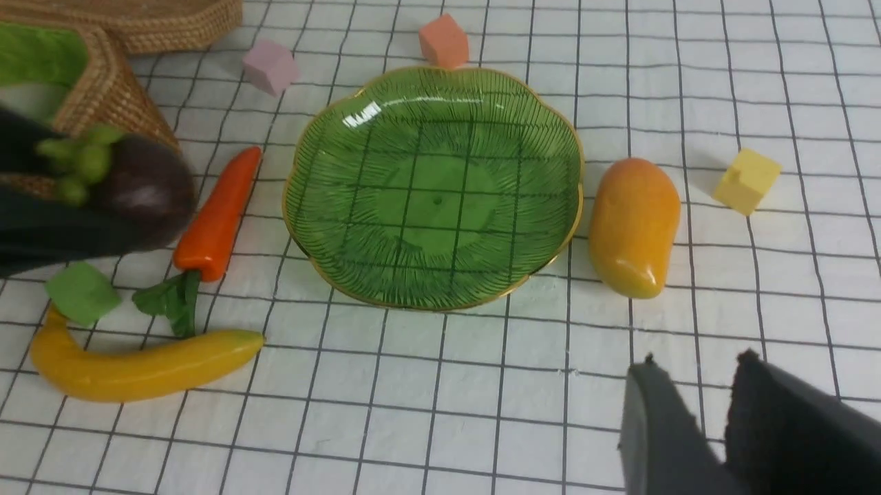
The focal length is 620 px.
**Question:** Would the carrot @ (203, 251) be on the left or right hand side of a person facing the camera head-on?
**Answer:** Right

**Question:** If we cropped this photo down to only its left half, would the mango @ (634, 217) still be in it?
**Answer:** No

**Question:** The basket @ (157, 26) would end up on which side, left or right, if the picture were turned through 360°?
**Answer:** Left

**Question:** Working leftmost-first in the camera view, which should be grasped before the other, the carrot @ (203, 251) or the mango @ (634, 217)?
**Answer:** The carrot

